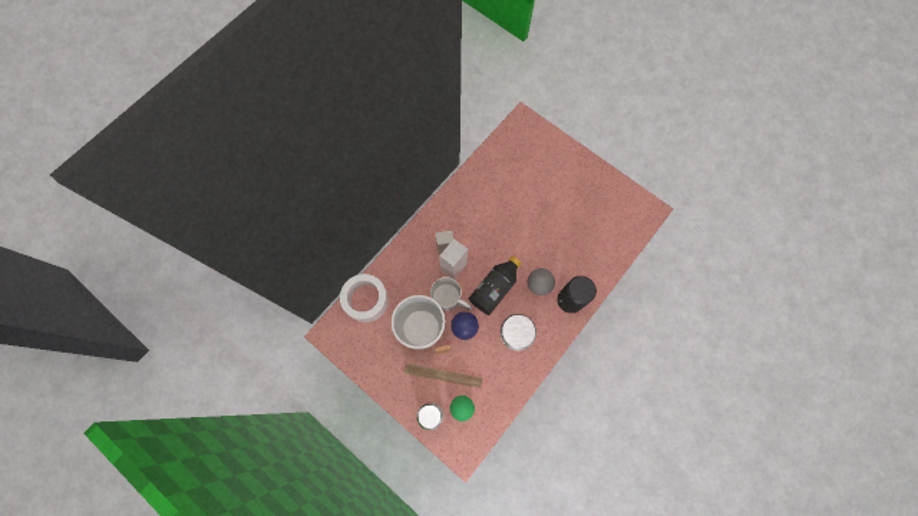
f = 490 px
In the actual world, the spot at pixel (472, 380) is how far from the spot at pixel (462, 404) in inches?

3 inches

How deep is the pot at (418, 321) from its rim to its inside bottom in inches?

4 inches

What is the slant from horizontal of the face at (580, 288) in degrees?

0°

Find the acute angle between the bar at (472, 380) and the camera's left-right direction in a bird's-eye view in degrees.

11°

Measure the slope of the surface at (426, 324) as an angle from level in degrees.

1°

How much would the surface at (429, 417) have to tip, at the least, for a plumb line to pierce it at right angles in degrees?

1°

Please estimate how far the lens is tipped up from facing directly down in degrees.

17°

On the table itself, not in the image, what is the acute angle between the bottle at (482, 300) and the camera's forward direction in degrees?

38°

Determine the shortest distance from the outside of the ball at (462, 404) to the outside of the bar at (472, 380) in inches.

1 inch

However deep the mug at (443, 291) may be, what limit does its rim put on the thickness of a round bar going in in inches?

3 inches

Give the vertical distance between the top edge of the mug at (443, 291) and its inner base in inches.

2 inches

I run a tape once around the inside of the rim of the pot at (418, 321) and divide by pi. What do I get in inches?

4 inches

